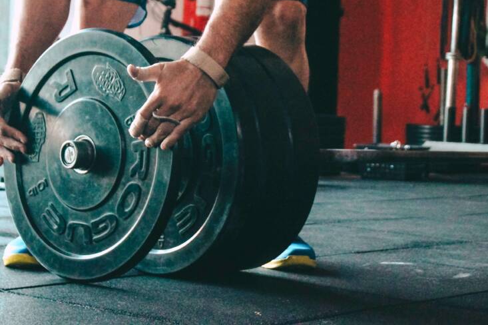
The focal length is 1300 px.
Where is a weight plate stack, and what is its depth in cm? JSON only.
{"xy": [88, 161], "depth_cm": 249.1}
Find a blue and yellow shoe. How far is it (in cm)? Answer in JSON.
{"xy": [294, 257], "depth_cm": 278.0}
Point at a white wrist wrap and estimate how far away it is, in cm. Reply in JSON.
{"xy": [206, 66], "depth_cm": 241.1}
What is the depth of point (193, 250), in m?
2.572
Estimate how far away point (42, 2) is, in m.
2.828
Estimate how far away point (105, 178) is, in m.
2.487
